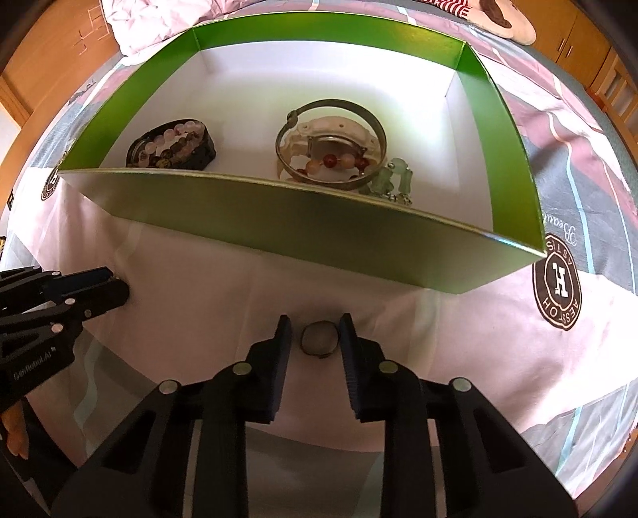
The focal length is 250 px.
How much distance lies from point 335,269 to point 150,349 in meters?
0.127

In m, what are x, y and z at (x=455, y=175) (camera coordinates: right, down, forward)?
(0.104, -0.063, 0.154)

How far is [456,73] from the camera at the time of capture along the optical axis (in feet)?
0.488

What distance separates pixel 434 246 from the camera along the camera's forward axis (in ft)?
0.264

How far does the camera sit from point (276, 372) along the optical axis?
76mm

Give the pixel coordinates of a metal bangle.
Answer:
[330,139]

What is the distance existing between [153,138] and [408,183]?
187mm

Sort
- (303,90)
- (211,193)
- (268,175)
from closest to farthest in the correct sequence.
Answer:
(211,193)
(268,175)
(303,90)

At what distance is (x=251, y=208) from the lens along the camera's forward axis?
0.089 meters

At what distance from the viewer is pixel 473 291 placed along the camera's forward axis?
12.8 cm

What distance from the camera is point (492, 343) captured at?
4.61 inches

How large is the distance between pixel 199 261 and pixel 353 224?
103mm

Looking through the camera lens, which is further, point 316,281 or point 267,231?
point 316,281

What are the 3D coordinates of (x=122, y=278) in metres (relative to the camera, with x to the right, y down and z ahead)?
(-0.139, 0.013, 0.138)

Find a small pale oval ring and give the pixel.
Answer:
[319,339]

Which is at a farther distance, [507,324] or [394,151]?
[394,151]

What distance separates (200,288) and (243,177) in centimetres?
8.9

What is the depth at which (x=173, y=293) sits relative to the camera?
5.26 inches

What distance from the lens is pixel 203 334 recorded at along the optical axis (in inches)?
4.95
